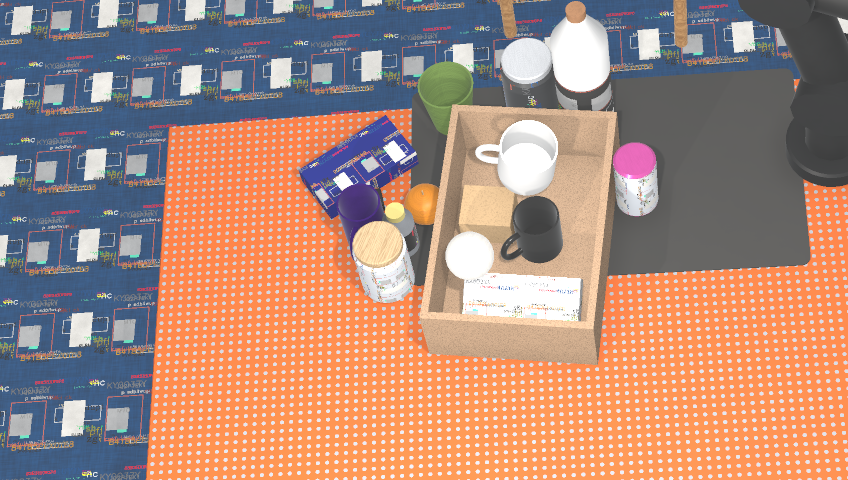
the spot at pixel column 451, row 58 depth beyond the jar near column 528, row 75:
136 centimeters.
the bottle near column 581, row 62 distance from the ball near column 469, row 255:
34 centimeters.
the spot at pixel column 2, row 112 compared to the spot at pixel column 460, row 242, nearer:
The spot at pixel column 460, row 242.
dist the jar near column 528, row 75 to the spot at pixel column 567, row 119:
9 centimeters.
